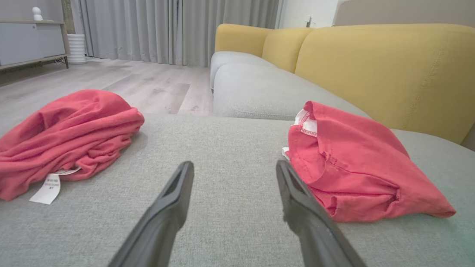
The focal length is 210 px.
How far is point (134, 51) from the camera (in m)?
3.358
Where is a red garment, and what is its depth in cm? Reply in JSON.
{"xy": [359, 172], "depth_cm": 25.1}
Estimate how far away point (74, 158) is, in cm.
23.5
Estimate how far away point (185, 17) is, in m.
3.209
